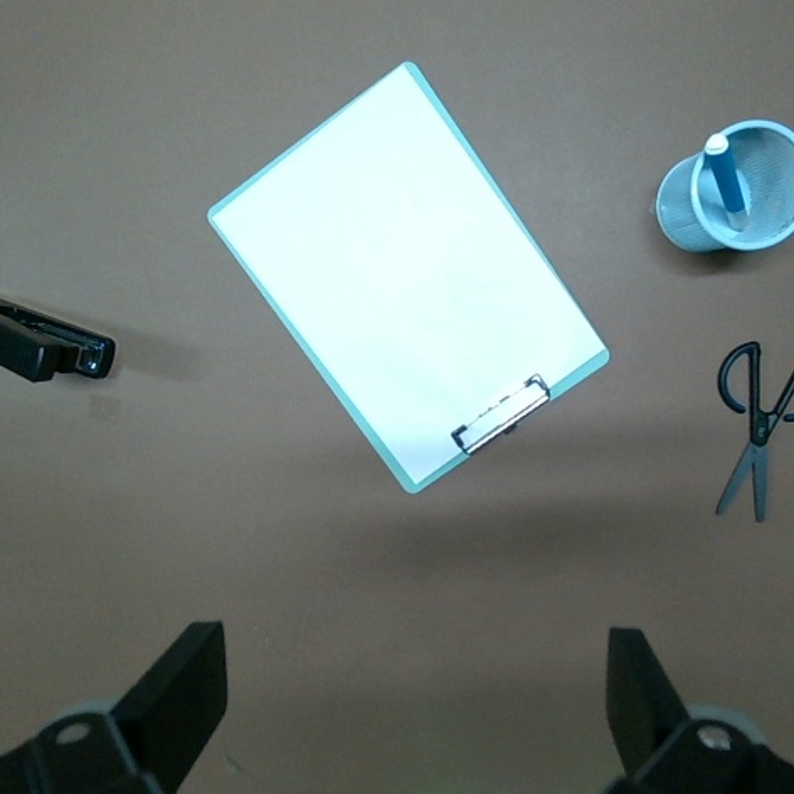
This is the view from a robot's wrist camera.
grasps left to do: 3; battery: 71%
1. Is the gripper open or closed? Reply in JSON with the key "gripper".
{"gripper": "open"}
2. what move, relative to the hand itself, reaches the blue marker located at (729,184)
[cm] No need to be exact. Don't use digits.
Twenty-one centimetres right; nineteen centimetres up; thirty-four centimetres forward.
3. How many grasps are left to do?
3 grasps
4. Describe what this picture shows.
A clipboard holding blank white paper lies on a brownish surface, with a black stapler to the left, a blue cup holding a pen or marker and a pair of scissors to the right, and two dark gripper fingers at the bottom.
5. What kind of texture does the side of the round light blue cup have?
A mesh texture
